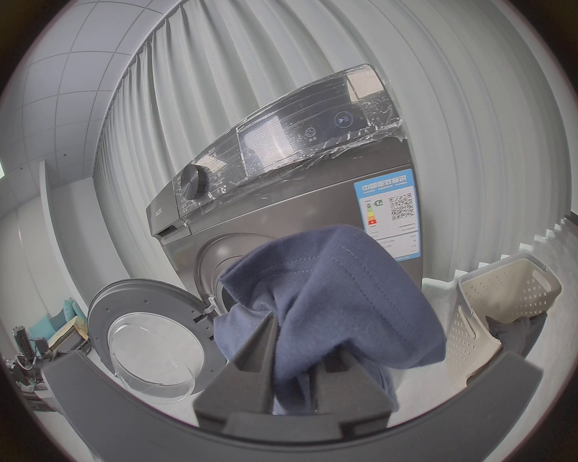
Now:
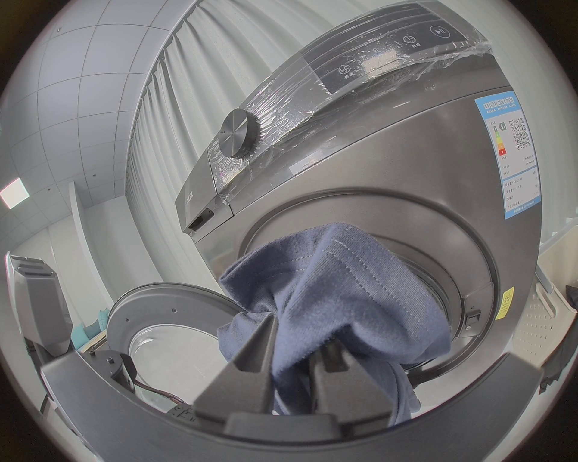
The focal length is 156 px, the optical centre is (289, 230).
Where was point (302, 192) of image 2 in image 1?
[233, 230]
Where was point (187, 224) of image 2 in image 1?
[156, 232]
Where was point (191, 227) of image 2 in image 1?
[158, 234]
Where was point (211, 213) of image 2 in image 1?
[175, 228]
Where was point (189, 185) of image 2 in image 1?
[158, 203]
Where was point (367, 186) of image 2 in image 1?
[270, 234]
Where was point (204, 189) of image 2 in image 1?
[170, 211]
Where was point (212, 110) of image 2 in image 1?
[187, 108]
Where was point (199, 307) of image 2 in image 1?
[165, 299]
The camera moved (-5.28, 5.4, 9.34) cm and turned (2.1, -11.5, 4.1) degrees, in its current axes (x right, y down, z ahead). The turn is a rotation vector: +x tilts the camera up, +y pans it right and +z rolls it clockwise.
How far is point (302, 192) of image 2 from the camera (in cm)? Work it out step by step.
In image 1: (233, 230)
Lens distortion: small
Without the rotation = (233, 230) rotated by (-2.1, 11.5, -4.1) degrees = (267, 238)
Shift in y = 238 - 192 = 46 px
Pixels from centre = 238 - 230 = 8 px
Depth = (focal length * move down - pixels from centre * move ahead) / shift = (156 * 5.4 - 8 * 9.34) / 46 = (842.4 - 74.72) / 46 = 767.68 / 46 = 16.7 cm
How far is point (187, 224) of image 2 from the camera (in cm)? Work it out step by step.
In image 1: (156, 232)
Lens distortion: too large to triangulate
Estimated depth ≈ 30.6 cm
